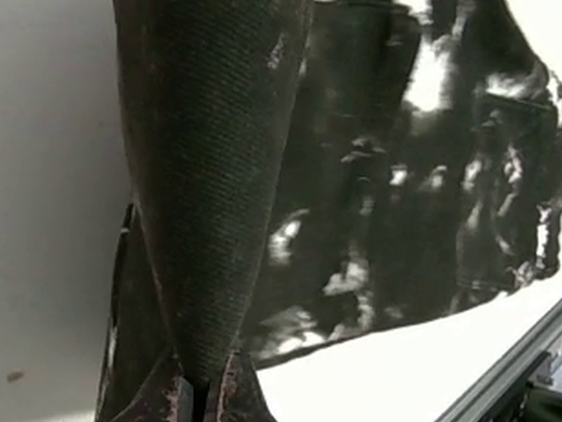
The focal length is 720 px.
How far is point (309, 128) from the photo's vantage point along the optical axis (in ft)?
1.150

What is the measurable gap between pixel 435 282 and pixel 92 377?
0.262 metres

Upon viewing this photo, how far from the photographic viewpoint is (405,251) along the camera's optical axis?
440mm

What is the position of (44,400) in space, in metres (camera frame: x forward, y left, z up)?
(0.271, 0.093, -0.074)

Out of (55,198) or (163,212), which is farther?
(55,198)

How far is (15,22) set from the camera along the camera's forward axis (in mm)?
242

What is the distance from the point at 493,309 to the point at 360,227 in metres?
0.344

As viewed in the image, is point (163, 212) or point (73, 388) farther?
point (73, 388)

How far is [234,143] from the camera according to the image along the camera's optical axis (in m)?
0.111

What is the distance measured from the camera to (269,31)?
11.0cm

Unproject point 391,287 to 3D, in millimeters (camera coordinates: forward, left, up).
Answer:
(436, -66, -47)

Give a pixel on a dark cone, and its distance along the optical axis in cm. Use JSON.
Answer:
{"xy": [210, 99], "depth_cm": 10.9}

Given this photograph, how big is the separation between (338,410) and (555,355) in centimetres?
54.5

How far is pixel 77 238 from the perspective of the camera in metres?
0.274

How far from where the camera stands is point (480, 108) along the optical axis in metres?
0.482

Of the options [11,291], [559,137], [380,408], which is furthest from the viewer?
[559,137]

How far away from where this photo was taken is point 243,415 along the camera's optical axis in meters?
0.102

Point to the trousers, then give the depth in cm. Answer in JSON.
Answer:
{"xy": [442, 154], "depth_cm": 45.1}

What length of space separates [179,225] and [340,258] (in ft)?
0.921
